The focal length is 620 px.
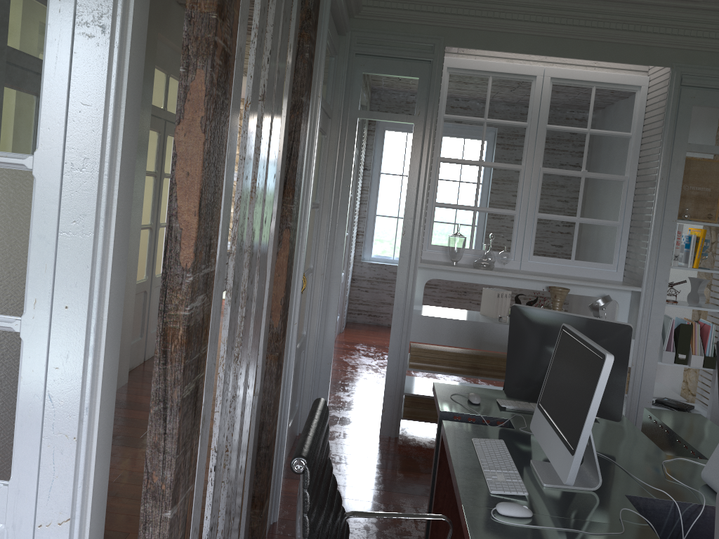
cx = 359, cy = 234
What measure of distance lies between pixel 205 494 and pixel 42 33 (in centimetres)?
244

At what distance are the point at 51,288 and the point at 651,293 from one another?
12.2 feet

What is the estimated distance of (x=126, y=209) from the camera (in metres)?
1.69

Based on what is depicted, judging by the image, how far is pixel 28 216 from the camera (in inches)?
64.5

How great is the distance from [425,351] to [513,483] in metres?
2.26

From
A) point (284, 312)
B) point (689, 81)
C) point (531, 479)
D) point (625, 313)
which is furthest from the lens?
point (625, 313)

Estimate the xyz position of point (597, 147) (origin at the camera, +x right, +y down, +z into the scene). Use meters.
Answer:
(1.70, -0.63, 4.44)

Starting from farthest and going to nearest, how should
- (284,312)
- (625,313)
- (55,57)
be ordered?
(625,313), (284,312), (55,57)

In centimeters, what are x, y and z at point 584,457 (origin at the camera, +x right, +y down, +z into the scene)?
(78, 77, 216)

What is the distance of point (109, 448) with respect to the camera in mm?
1753

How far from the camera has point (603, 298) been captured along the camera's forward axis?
13.7ft

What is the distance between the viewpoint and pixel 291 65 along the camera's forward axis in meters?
2.45

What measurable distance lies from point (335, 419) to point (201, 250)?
11.0 feet

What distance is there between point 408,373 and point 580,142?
8.81 ft

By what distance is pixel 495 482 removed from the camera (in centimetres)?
198

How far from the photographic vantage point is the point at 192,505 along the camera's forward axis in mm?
1529

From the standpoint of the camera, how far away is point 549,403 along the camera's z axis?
2.20m

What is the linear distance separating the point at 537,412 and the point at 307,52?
5.50ft

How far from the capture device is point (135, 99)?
1.67 m

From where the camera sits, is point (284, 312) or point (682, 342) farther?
point (682, 342)

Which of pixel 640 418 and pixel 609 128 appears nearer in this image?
pixel 640 418

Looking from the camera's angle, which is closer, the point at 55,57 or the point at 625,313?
the point at 55,57

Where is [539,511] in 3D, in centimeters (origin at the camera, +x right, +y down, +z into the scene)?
(53, 82, 184)
